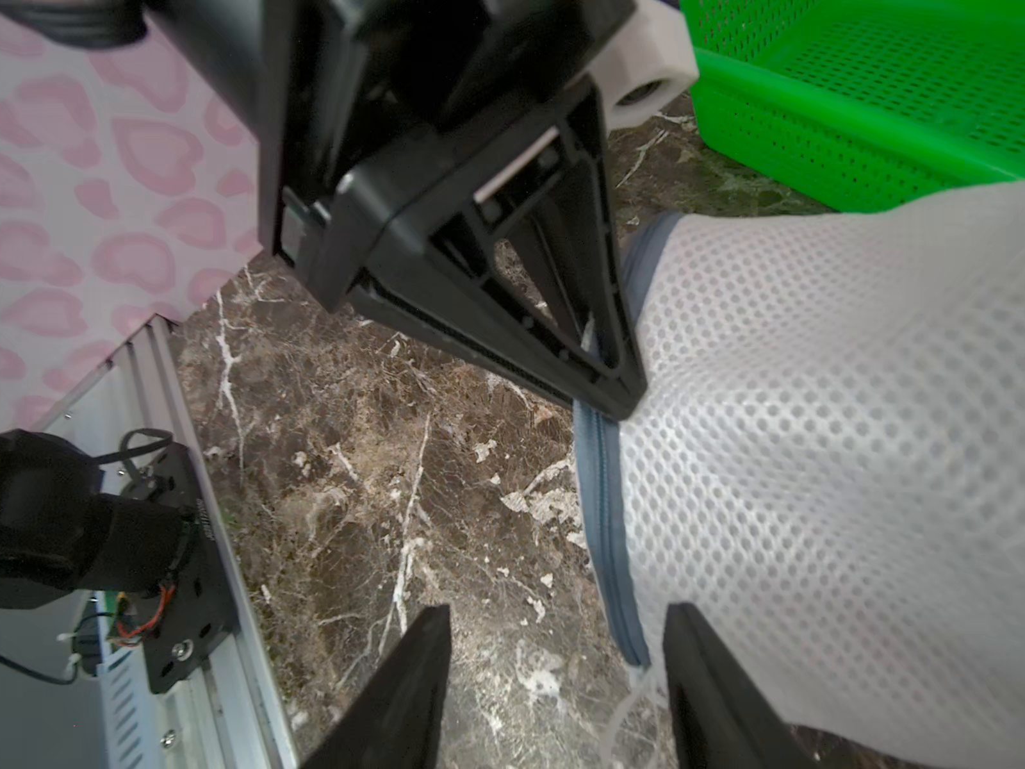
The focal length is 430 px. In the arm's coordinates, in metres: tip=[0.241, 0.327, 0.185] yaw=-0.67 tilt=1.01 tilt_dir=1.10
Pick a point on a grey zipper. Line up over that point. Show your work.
Grey zipper: at (605, 534)
Where the gripper would land: (646, 644)
Error right in the image ≈ 0.008 m (measured in the arm's xy plane; from this camera angle, the point appears left of the landing spot)
Error up in the image ≈ 0.024 m
Image right, in the arm's axes = (cos(yaw), sin(yaw)) = (cos(-0.67), sin(-0.67)) = (0.784, -0.621)
Image up, in the arm's axes = (-sin(yaw), cos(yaw)) = (0.621, 0.784)
Move = error right × image right + error up × image up = 0.008 × (0.784, -0.621) + 0.024 × (0.621, 0.784) = (0.021, 0.014) m
Target = tip + move = (0.241, 0.327) + (0.021, 0.014) = (0.262, 0.341) m
Length of the move = √(0.021² + 0.014²) = 0.025 m
Lined up before the move (within 0.02 m)? 0.025 ≥ 0.02, so no
